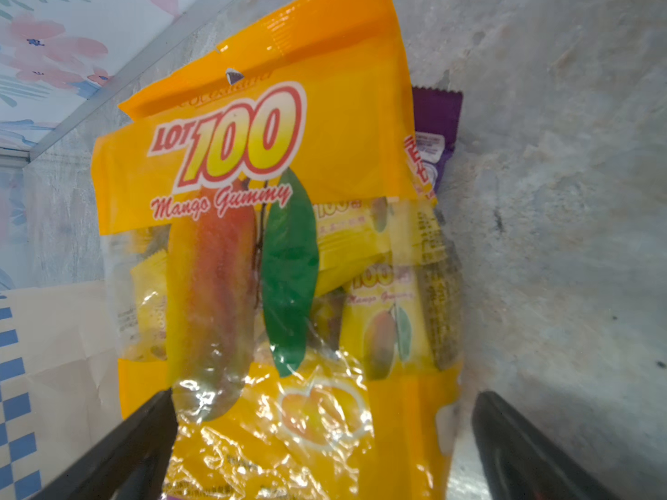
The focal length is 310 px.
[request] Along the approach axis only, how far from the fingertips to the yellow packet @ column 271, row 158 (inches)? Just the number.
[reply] 1.4
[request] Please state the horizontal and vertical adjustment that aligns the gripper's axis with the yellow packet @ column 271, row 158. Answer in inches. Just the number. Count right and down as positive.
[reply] (-0.6, -2.5)
